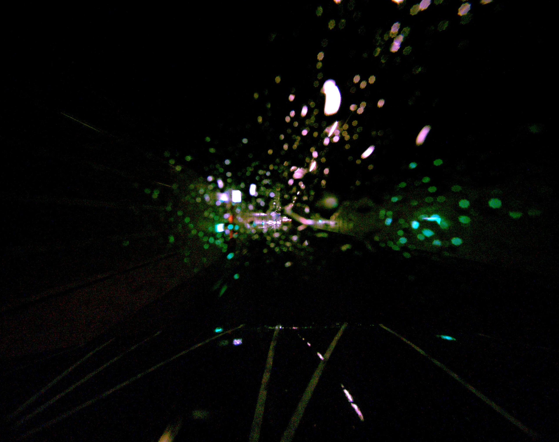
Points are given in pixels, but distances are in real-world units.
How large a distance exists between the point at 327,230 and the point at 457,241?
1866cm

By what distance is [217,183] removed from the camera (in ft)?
26.6

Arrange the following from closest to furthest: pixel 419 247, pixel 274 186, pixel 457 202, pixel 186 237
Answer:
1. pixel 186 237
2. pixel 457 202
3. pixel 419 247
4. pixel 274 186

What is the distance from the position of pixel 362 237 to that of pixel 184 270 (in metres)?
13.7

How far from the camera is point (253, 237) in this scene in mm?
19112

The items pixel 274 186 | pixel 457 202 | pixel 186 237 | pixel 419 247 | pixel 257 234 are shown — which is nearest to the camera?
pixel 186 237

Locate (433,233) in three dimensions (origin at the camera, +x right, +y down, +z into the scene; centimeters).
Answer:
(627, 49, 809)

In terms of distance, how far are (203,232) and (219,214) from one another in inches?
71.0

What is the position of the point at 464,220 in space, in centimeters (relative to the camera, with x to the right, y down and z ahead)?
(623, 0, 672)

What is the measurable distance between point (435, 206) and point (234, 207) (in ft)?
30.5

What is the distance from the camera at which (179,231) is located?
4.93 m

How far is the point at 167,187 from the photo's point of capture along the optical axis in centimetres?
447

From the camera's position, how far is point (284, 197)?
29.4m

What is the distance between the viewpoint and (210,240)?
23.1 ft

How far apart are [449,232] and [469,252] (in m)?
0.98

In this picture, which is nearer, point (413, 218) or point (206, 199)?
point (206, 199)

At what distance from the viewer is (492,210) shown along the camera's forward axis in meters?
5.81

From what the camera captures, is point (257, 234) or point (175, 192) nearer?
point (175, 192)

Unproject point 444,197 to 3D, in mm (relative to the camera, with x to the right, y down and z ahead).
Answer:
(6242, -874, 7546)

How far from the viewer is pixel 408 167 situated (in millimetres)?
9677

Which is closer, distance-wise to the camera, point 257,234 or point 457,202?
point 457,202

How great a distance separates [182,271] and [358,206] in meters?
14.6

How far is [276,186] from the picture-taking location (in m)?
19.3
